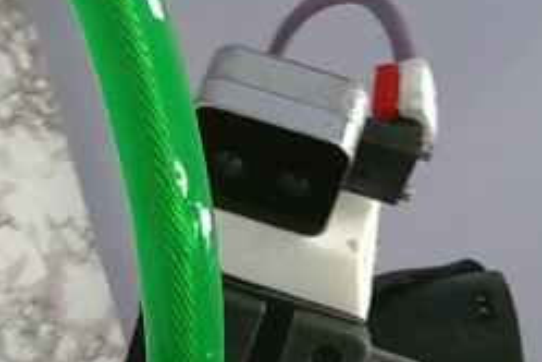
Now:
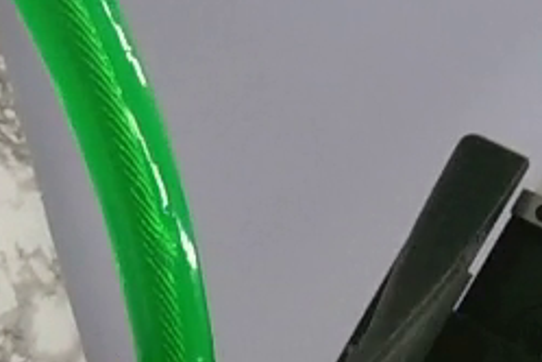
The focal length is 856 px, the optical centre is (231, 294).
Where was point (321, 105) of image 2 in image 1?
[351, 69]
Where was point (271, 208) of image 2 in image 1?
hidden
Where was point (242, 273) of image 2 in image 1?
hidden
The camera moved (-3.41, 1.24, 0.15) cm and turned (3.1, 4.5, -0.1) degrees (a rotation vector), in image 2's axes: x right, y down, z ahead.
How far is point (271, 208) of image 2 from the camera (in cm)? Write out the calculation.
Same point in image 1: hidden, so can't triangulate
Estimated depth ≈ 80.5 cm
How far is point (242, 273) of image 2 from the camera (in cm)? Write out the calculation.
Same point in image 1: hidden, so can't triangulate
Estimated depth ≈ 81.9 cm
